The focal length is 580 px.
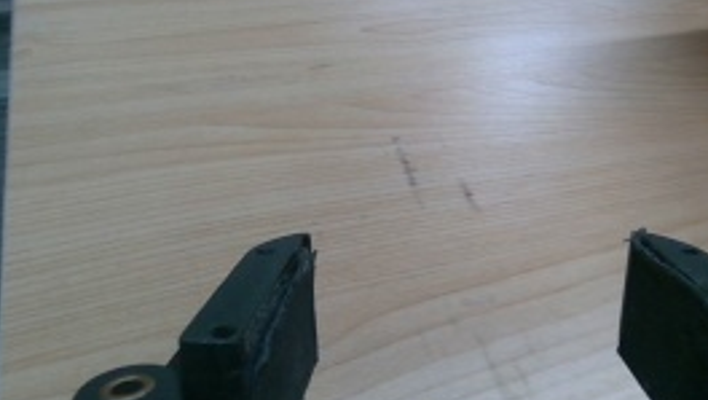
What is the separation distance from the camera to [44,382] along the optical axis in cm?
17.9

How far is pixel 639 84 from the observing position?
0.962 ft

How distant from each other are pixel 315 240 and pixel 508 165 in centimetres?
9.2

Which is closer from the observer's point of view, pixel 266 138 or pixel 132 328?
pixel 132 328

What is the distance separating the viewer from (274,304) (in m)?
0.084

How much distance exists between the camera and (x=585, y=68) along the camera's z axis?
29.9 centimetres

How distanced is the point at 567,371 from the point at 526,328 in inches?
0.78

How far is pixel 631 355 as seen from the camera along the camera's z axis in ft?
0.328

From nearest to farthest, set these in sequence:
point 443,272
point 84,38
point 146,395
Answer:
point 146,395 → point 443,272 → point 84,38

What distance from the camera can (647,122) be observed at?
0.274 metres

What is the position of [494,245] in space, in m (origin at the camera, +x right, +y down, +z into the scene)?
(0.055, 0.018, 0.221)

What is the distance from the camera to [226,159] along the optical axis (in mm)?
242

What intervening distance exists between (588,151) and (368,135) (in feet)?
0.328

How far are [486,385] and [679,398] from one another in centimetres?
10.7

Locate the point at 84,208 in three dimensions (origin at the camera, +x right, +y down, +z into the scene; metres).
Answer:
(-0.098, 0.003, 0.223)

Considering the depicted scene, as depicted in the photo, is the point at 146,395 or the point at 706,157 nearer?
the point at 146,395

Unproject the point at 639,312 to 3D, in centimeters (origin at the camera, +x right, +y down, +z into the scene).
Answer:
(4.9, 1.9, 9.4)

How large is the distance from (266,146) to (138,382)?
7.22 inches

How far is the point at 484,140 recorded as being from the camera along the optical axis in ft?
0.847

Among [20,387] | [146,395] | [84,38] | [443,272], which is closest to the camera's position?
[146,395]

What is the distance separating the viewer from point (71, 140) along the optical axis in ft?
0.802

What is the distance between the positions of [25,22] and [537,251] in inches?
10.11

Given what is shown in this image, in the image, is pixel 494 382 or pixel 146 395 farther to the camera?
pixel 494 382
